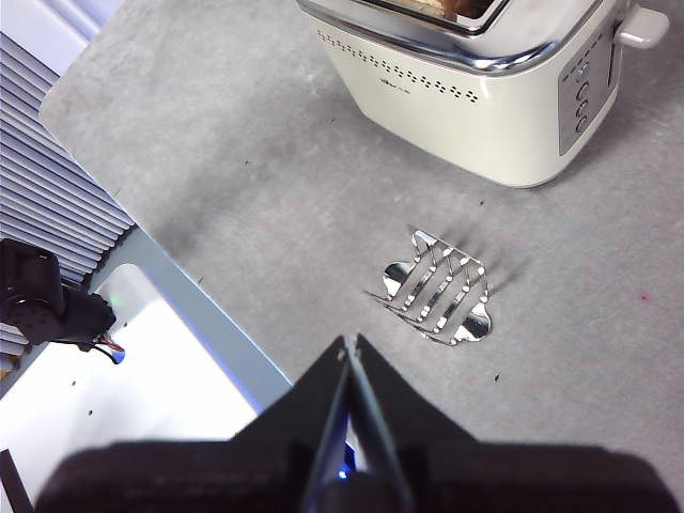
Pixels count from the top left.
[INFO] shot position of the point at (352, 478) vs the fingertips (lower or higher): lower
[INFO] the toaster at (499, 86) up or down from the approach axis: up
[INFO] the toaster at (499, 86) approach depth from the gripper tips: 22.6 cm
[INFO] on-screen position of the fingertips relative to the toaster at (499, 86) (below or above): below
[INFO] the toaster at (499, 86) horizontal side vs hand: right
